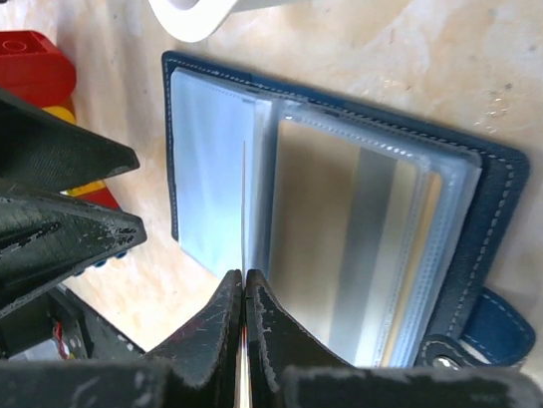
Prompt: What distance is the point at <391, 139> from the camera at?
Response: 12.7 cm

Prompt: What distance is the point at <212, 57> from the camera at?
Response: 18.6 cm

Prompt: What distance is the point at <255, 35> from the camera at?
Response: 16.6 cm

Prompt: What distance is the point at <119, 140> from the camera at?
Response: 27.1 cm

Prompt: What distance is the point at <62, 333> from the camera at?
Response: 49.2 cm

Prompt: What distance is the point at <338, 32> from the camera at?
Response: 14.1 cm

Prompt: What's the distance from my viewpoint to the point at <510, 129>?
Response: 11.4 cm

